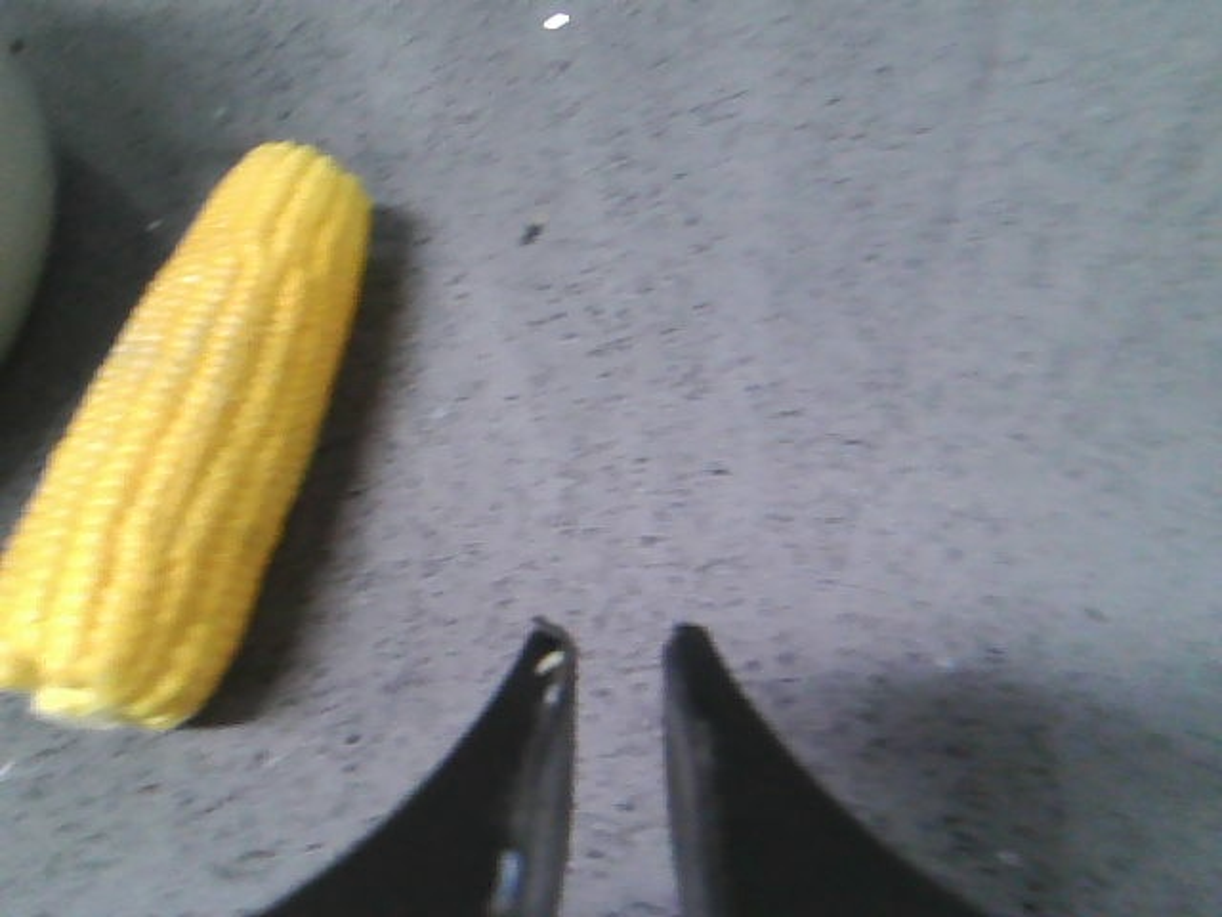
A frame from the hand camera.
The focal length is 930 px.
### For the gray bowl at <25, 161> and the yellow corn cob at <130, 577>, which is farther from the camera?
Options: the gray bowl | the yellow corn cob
the gray bowl

